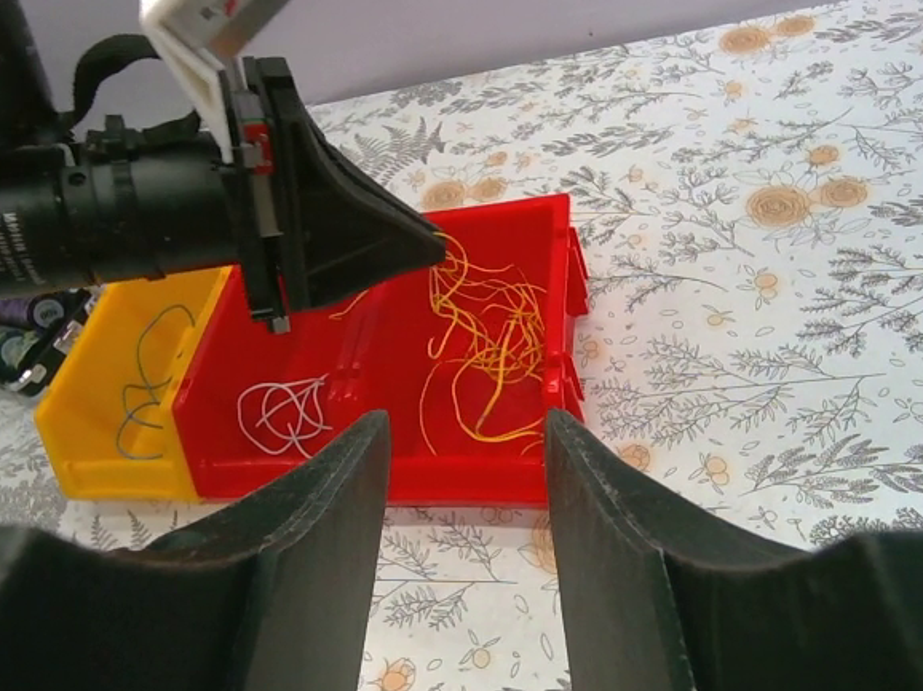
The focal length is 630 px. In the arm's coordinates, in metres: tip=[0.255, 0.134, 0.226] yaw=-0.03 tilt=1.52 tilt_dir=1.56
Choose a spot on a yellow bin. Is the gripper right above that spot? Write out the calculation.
Yellow bin: pixel (104, 418)
Going straight down, the gripper lands at: (610, 629)
Error right in the image ≈ -0.344 m
Error up in the image ≈ 0.158 m
Image right, in the arm's axes = (cos(yaw), sin(yaw)) = (cos(-0.03), sin(-0.03)) = (1.000, -0.030)
Image up, in the arm's axes = (-sin(yaw), cos(yaw)) = (0.030, 1.000)
Move = error right · image right + error up · image up = -0.344 · (1.000, -0.030) + 0.158 · (0.030, 1.000) = (-0.339, 0.168) m
New position = tip + move = (0.255, 0.134) + (-0.339, 0.168) = (-0.084, 0.302) m
Distance to move = √((-0.339)² + 0.168²) = 0.378 m
Lined up (within 0.02 m)? 0.378 ≥ 0.02, so no
